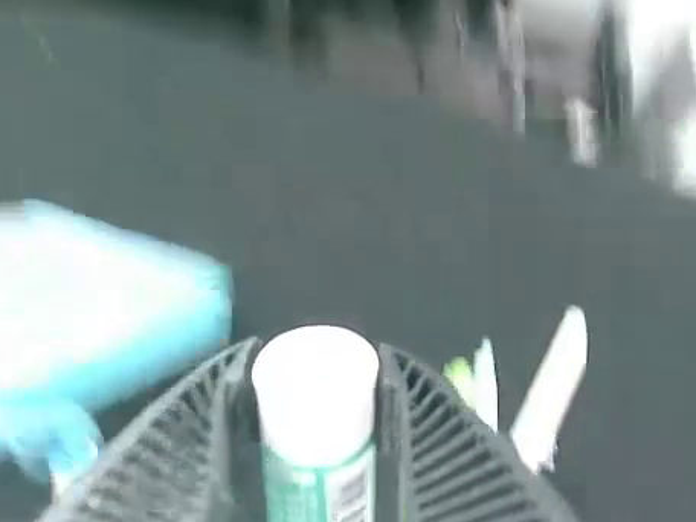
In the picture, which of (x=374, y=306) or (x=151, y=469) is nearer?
(x=151, y=469)

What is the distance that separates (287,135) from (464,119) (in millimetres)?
135

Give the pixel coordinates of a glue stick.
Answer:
(316,496)

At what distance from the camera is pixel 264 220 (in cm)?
43.0

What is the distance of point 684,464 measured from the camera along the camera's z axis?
370 millimetres

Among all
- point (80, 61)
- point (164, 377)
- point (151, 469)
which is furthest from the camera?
point (80, 61)

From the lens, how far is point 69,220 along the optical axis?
41.1 centimetres

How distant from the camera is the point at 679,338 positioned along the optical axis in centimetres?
41.9

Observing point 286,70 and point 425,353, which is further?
point 286,70

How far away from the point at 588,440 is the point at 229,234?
9.30 inches

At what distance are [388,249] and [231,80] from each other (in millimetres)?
183

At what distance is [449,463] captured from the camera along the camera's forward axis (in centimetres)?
9.9

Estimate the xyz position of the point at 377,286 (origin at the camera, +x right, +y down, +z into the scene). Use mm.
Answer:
(18, 15, 413)

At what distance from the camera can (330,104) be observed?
503mm

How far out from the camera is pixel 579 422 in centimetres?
37.7

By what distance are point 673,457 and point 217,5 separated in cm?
50.7

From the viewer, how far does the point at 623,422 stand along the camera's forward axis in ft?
1.248

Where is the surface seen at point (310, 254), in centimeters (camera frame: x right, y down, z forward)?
(-2.3, -0.4, 42.0)
